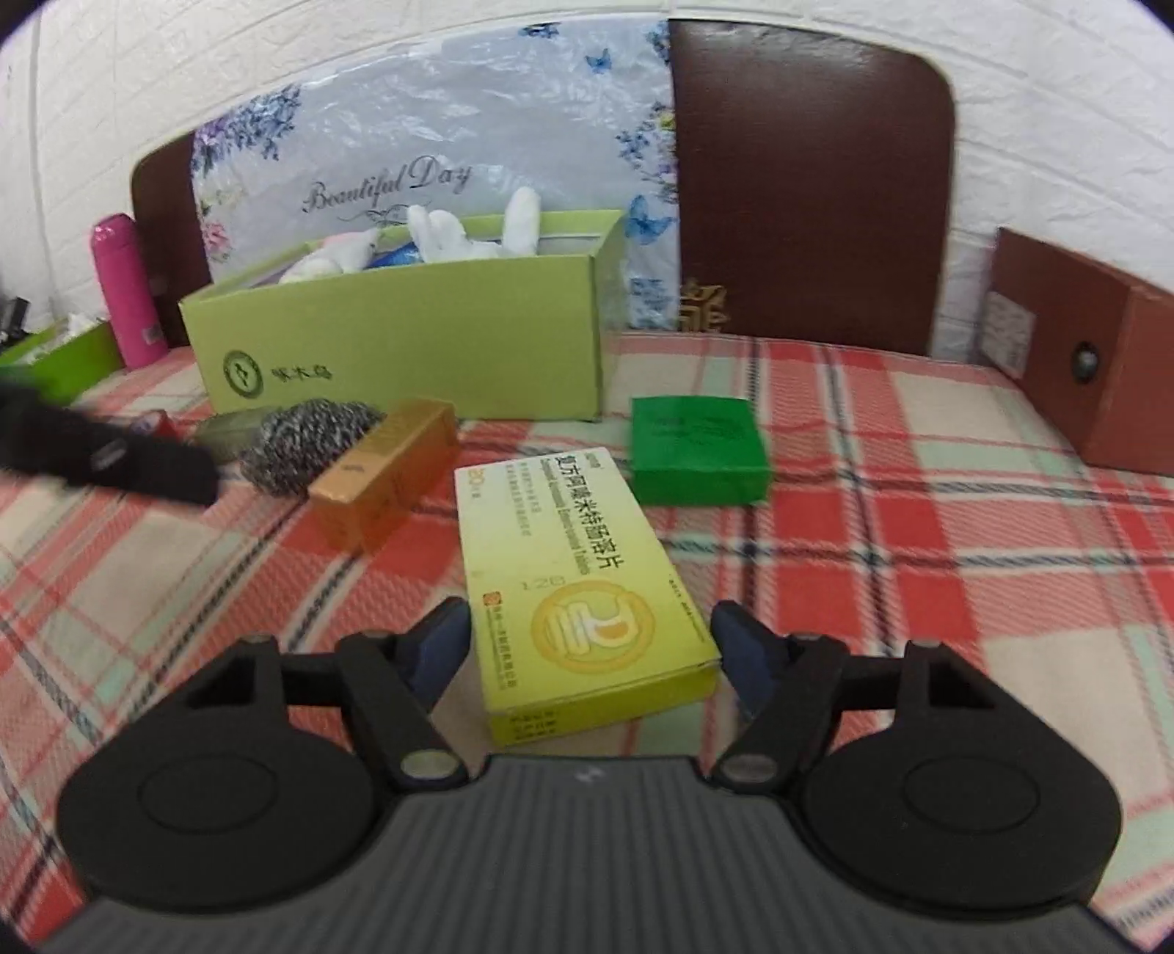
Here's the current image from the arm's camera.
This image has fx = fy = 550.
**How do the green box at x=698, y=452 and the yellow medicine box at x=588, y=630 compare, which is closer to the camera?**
yellow medicine box

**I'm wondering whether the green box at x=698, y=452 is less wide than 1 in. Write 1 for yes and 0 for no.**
0

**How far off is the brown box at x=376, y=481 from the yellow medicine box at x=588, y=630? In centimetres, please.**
11.9

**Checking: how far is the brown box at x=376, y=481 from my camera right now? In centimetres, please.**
20.5

